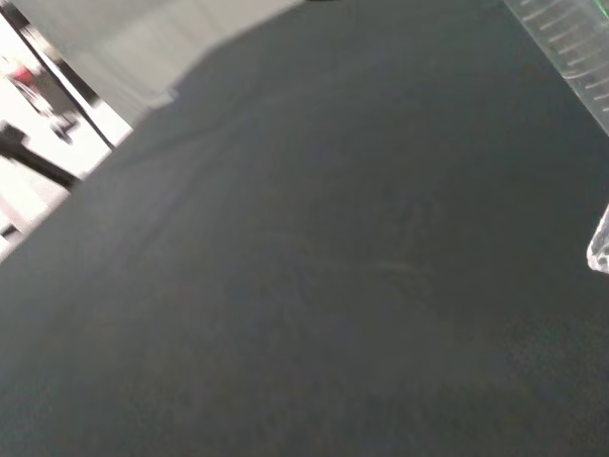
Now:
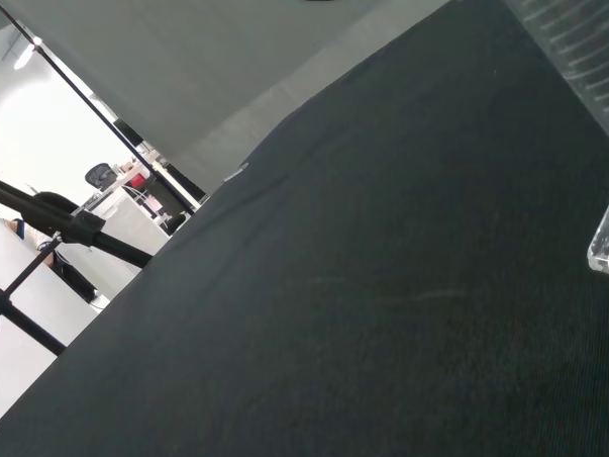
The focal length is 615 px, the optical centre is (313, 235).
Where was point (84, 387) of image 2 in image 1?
[27, 307]
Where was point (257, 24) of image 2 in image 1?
out of view
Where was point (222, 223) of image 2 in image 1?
[157, 158]
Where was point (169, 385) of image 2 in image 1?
[130, 315]
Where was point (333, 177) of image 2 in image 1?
[277, 134]
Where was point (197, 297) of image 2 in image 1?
[143, 233]
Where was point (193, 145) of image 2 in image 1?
[97, 49]
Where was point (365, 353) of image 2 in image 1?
[323, 308]
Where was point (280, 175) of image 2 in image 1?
[217, 117]
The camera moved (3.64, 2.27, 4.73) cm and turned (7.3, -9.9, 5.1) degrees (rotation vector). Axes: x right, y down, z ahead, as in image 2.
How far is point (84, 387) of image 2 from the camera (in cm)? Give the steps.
In image 1: (27, 307)
Lens distortion: small
With the camera's turn undone = (27, 307) rotated by (-7.3, 9.9, -5.1) degrees = (153, 401)
Disparity in x = 153 - 84 = 69 px
Pixels from centre = 153 - 313 = -160 px
Depth = (focal length · move right - pixels from centre · move ahead) / disparity = (615 · 3.64 - (-160) · 4.73) / 69 = (2238.6 - (-756.8)) / 69 = 2995.4 / 69 = 43.4 cm
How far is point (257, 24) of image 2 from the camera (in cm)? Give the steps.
In image 1: out of view, so can't triangulate
Depth by eye ≈ 169.3 cm
